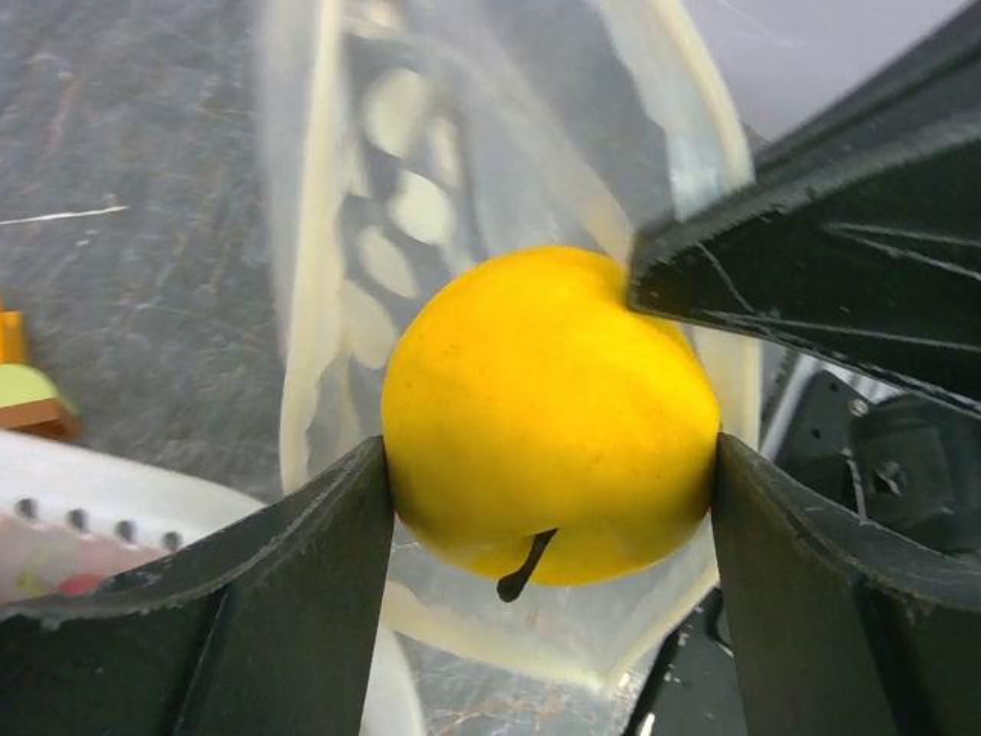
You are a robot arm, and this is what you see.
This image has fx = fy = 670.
distance, fingertips to the yellow fruit at (549, 407): 1.2 inches
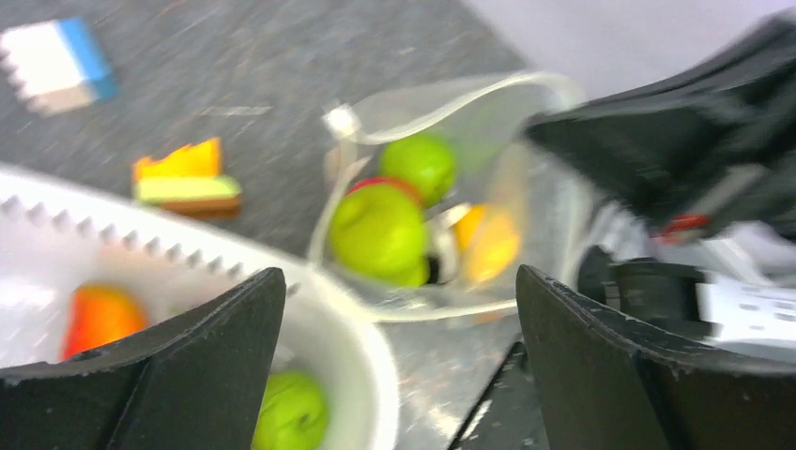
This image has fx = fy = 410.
distance, fingertips to the green apple at (419, 159): 9.1 inches
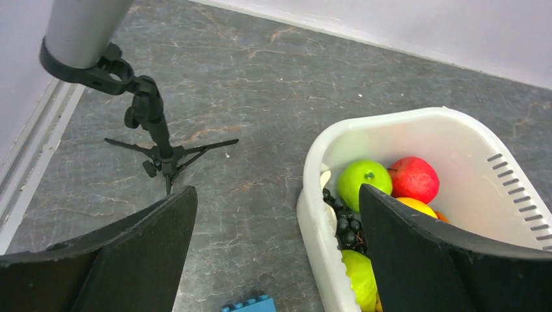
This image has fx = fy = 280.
distance, fingertips to the yellow fruit at (357, 262): 9.6 inches
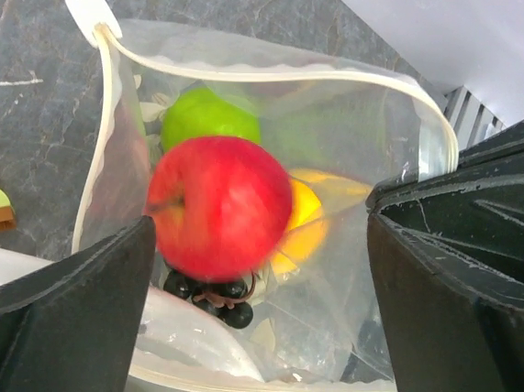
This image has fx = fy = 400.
distance, fingertips to the fruit at (200, 114): 6.7 inches
